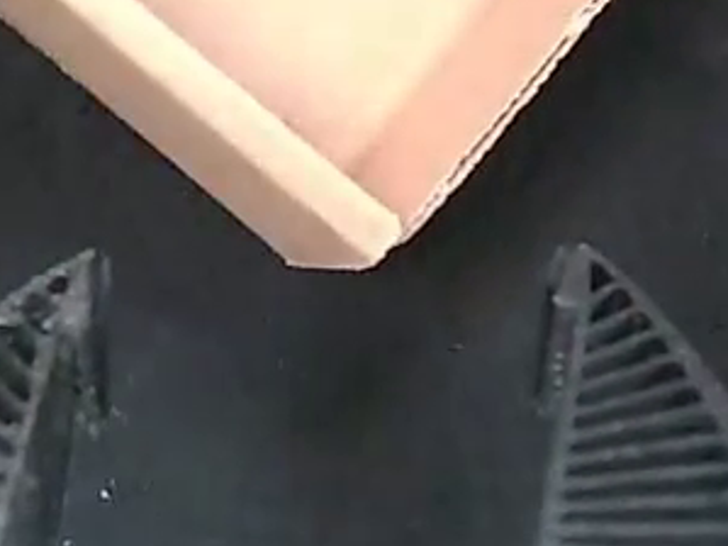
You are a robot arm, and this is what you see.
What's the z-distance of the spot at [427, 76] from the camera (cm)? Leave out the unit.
20.1
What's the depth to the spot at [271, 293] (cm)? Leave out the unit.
19.8
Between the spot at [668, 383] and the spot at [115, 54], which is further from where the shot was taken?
spot at [115, 54]
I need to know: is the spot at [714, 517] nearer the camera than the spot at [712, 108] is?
Yes.
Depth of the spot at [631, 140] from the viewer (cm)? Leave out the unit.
21.8
